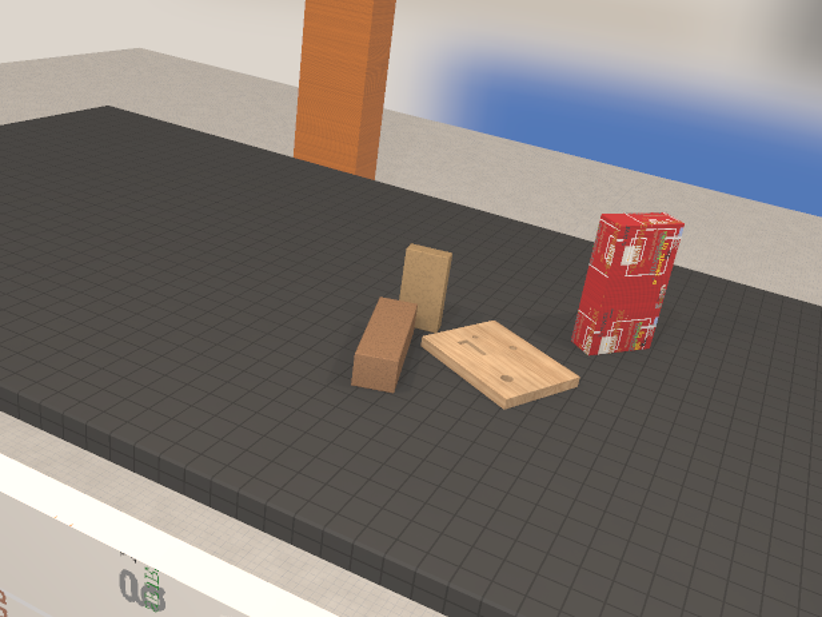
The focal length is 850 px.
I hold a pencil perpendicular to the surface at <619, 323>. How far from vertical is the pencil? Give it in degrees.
90
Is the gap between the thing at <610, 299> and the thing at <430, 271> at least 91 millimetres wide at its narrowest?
Yes
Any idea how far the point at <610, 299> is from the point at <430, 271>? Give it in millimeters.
194
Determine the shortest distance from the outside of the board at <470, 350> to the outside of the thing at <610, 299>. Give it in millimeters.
61
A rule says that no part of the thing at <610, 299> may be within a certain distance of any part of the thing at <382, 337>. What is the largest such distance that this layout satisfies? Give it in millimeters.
180
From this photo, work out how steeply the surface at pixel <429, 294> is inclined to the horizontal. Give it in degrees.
90
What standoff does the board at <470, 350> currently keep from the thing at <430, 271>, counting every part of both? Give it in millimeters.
16
